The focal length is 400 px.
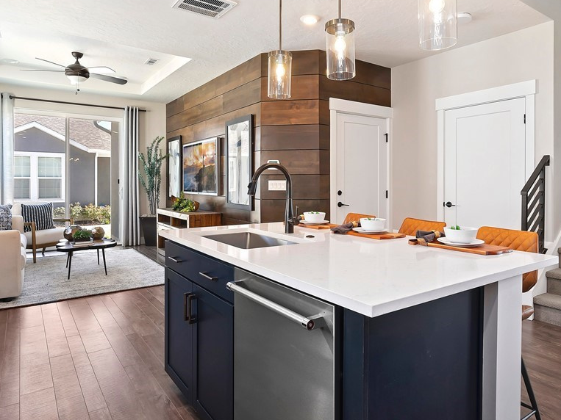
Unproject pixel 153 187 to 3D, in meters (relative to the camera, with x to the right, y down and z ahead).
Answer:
(-2.34, -0.42, 7.54)

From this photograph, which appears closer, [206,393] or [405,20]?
[206,393]

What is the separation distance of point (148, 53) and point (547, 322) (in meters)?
5.46

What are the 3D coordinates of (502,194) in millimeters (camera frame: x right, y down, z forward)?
(2208, -151, 3868)

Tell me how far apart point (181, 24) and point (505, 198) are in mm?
3558

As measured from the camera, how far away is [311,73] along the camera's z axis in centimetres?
439

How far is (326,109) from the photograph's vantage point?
175 inches

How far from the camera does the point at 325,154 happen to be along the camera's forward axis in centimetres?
445

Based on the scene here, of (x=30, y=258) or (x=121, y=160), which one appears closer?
(x=30, y=258)

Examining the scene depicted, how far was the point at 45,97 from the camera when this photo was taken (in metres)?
6.87

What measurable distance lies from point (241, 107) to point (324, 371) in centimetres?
429

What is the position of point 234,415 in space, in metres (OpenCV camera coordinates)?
(-0.18, 0.81, 1.61)

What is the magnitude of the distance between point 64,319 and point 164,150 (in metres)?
4.73

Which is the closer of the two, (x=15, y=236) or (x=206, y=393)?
(x=206, y=393)

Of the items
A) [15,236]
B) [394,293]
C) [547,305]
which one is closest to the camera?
[394,293]

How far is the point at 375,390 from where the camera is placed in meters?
1.04

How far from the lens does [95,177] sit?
7733 millimetres

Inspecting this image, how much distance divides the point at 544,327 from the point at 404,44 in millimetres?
2992

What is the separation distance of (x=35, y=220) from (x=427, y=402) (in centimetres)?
664

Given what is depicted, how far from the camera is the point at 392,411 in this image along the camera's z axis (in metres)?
1.08

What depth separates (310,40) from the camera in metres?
4.10

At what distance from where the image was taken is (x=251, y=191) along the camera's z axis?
217 cm

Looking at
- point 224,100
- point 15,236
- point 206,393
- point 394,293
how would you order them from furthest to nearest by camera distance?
point 224,100
point 15,236
point 206,393
point 394,293
